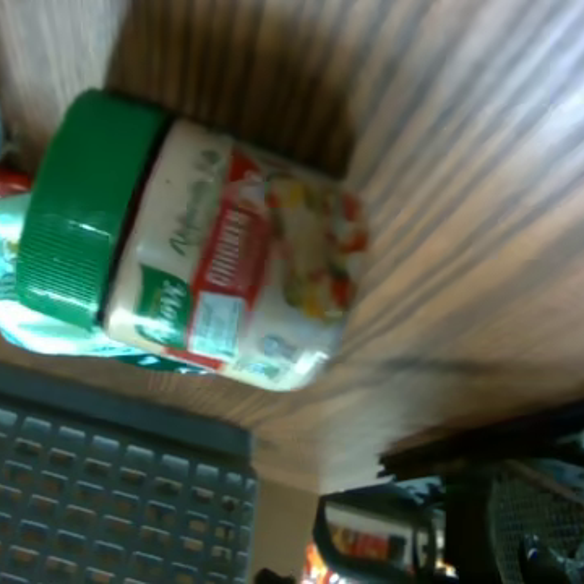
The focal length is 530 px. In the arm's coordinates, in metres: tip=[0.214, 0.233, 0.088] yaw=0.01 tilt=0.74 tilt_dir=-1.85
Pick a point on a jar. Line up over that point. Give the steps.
Jar: pixel (190, 252)
Where the gripper would land: (331, 88)
Offset right in the picture ≈ -0.024 m
Offset up in the picture ≈ -0.011 m
Picture right, in the arm's axes = (cos(yaw), sin(yaw)) = (cos(0.01), sin(0.01)) = (1.000, 0.010)
Picture up, in the arm's axes = (-sin(yaw), cos(yaw)) = (-0.010, 1.000)
Move = offset right × picture right + offset up × picture up = -0.024 × (1.000, 0.010) + (-0.011) × (-0.010, 1.000) = (-0.024, -0.011) m
Goal = tip + move = (0.214, 0.233) + (-0.024, -0.011) = (0.190, 0.222) m
Distance to move = √((-0.024)² + (-0.011)²) = 0.026 m
Already lined up (within 0.02 m)? 0.026 ≥ 0.02, so no
